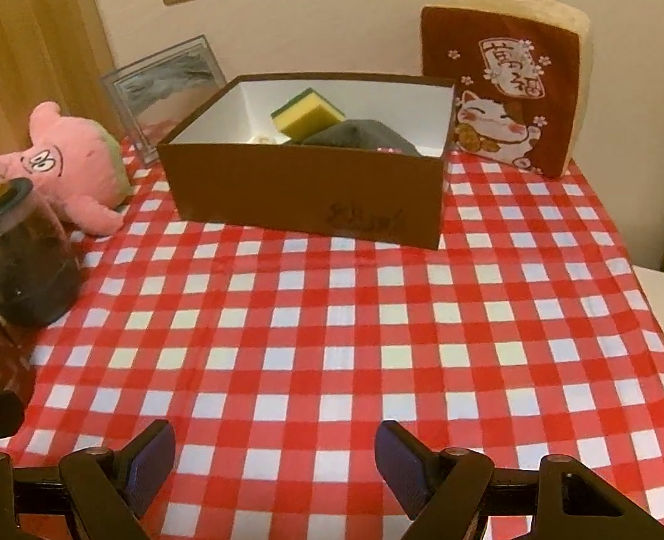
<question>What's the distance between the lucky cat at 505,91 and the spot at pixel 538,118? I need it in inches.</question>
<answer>around 2.2 inches</answer>
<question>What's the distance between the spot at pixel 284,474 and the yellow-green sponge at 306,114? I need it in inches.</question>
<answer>around 17.8 inches</answer>
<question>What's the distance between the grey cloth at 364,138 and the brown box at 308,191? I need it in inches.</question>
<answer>around 5.2 inches</answer>
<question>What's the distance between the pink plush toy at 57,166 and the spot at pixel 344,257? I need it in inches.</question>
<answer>around 15.4 inches</answer>
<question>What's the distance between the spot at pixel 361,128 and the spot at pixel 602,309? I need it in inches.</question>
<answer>around 14.5 inches</answer>
